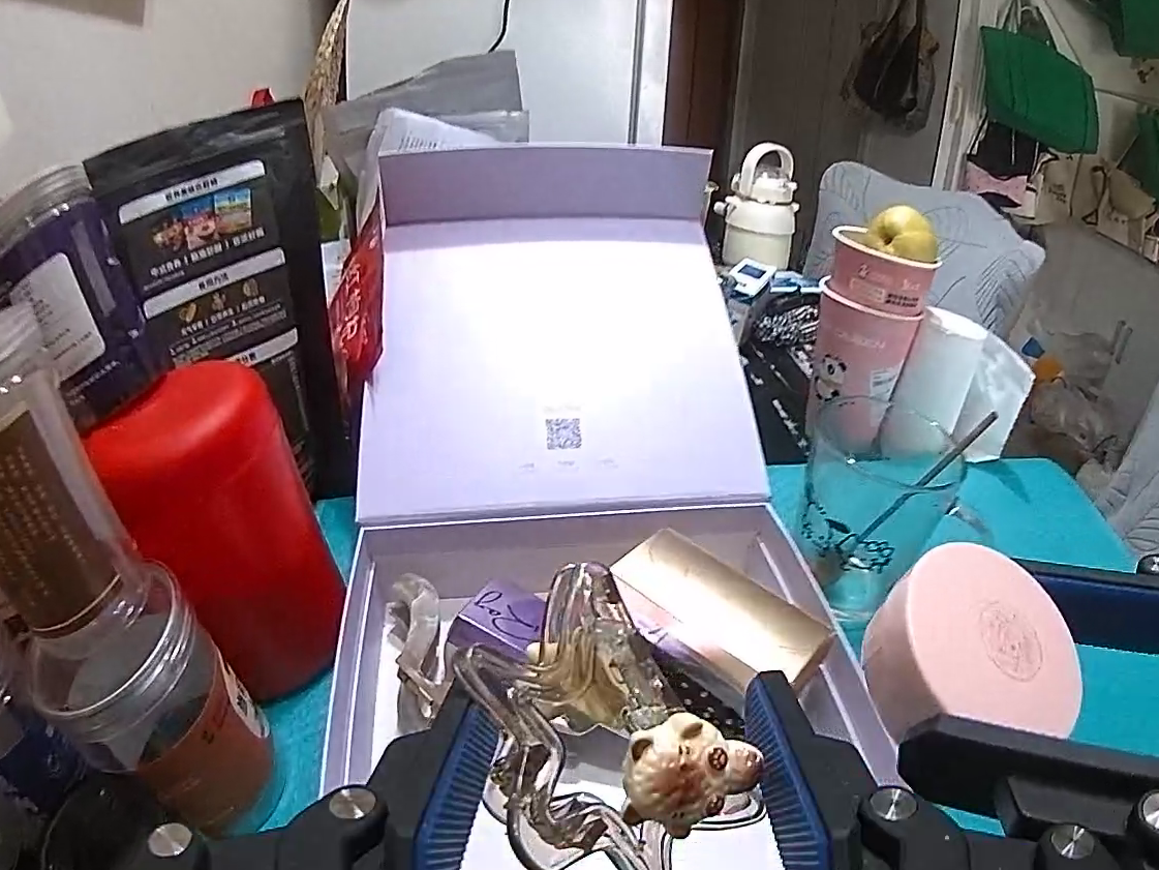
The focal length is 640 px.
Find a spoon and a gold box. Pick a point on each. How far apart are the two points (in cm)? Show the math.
Spoon: at (883, 511), depth ~ 29.3 cm
Gold box: at (722, 607), depth ~ 27.7 cm
Offset across the image ~ 9.5 cm
Depth offset = 29.3 - 27.7 = 1.6 cm
Total distance = sqrt(offset across the image**2 + depth offset**2) = sqrt(9.5**2 + 1.6**2) = 9.6 cm
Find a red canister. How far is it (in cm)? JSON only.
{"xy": [206, 519], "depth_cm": 22.0}
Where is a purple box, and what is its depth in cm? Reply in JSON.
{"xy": [500, 612], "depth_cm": 27.1}
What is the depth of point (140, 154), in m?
0.217
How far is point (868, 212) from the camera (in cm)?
77.5
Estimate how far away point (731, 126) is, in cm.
328.2
